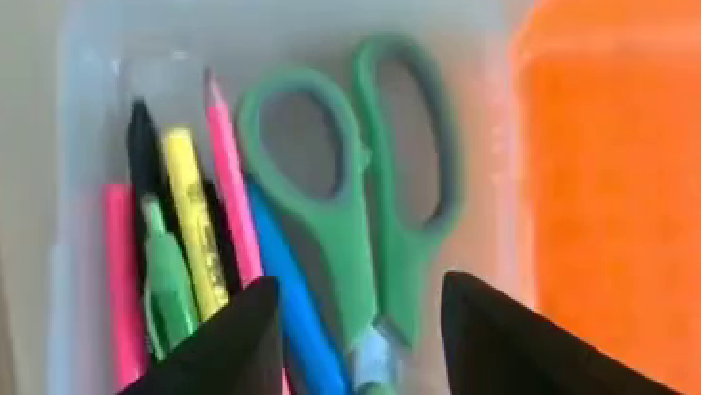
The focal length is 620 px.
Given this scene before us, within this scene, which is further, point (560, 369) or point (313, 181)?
point (313, 181)

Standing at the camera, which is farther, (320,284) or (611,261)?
(611,261)

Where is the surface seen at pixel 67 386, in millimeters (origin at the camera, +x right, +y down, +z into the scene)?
(-91, 61, 193)

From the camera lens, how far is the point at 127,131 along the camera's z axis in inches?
7.68

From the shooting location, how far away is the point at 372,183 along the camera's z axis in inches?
7.88

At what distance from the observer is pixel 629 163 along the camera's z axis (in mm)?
224

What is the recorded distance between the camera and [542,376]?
0.07 m

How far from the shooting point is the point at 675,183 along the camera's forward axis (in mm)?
225

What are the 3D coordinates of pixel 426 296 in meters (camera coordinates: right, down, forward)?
(0.024, 0.032, 0.202)

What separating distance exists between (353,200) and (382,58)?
49 mm

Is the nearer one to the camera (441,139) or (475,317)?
(475,317)

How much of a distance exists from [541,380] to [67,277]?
169 mm

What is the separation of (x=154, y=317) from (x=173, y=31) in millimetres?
89

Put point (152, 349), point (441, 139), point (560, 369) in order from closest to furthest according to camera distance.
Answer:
point (560, 369), point (152, 349), point (441, 139)

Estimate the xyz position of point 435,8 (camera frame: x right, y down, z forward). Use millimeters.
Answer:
(26, -57, 191)

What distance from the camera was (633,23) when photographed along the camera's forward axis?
21.5 centimetres

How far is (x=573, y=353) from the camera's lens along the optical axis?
0.248 ft

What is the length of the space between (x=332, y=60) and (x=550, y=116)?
0.08 meters

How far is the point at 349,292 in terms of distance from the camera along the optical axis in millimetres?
191

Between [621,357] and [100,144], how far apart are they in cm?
19.0

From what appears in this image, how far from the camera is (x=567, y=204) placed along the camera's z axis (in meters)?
0.22

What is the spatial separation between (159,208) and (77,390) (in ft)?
0.22

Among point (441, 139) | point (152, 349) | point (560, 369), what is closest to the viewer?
point (560, 369)
